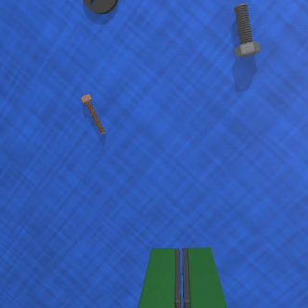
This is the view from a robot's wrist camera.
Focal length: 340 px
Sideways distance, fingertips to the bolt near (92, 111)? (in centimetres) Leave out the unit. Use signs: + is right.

-6.0

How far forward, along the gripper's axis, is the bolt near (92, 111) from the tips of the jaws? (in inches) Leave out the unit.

5.1

